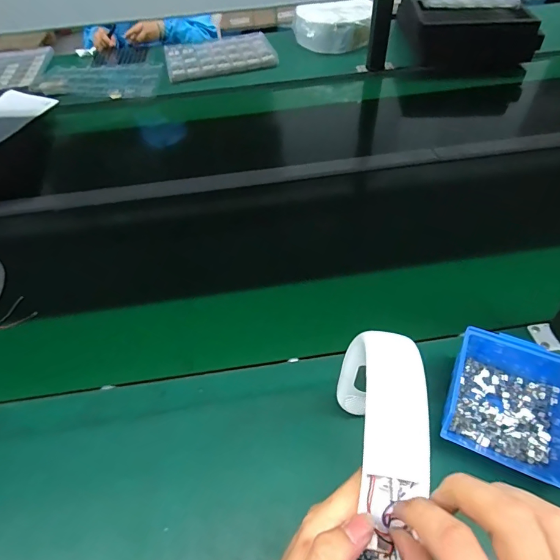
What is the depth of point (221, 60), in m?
1.169
